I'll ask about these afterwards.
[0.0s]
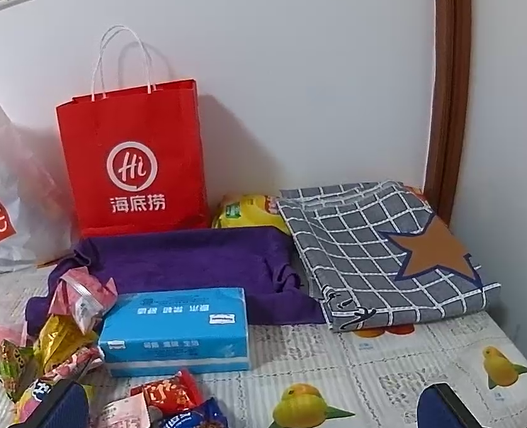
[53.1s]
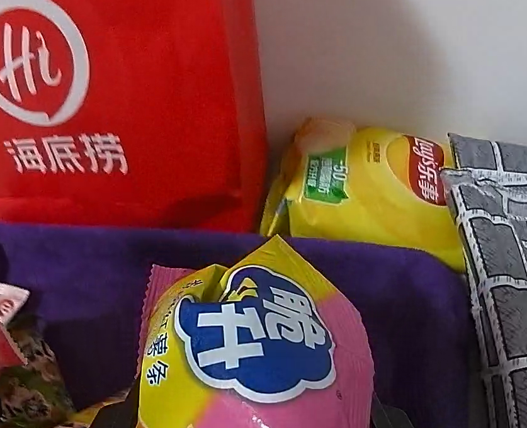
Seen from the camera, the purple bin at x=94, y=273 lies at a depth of 24cm.
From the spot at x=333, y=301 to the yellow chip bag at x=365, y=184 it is 15cm.
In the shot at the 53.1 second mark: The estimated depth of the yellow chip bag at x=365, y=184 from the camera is 24cm.
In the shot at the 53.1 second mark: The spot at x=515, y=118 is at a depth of 27cm.
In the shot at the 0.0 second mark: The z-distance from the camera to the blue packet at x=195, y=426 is 30cm.
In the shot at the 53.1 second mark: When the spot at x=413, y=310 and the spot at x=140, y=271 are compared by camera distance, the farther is the spot at x=140, y=271.
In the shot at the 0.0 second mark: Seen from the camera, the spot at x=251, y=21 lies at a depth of 62cm.
